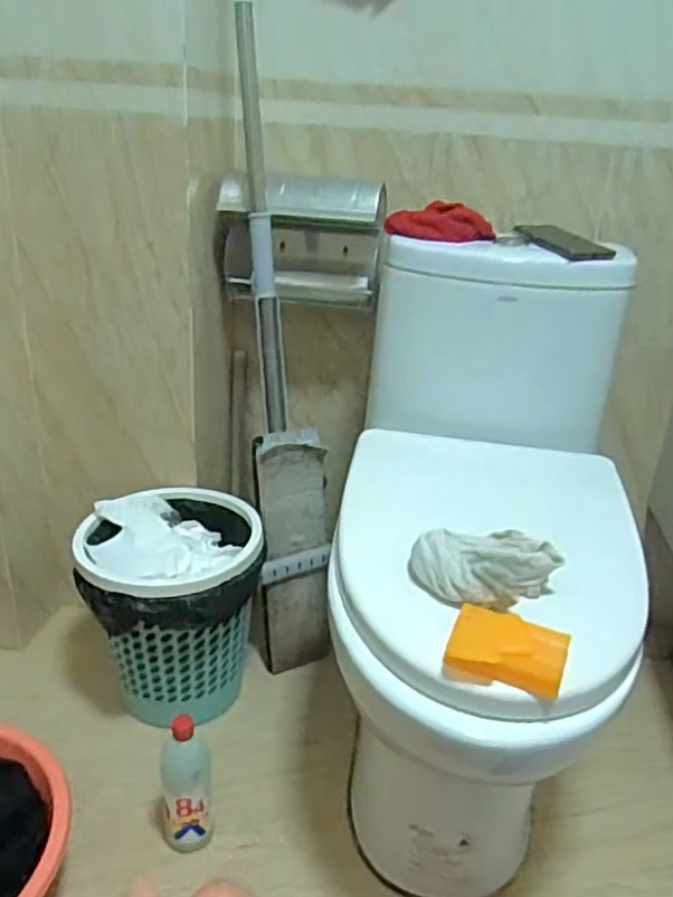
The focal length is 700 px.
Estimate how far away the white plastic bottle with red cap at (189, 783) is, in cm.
88.2
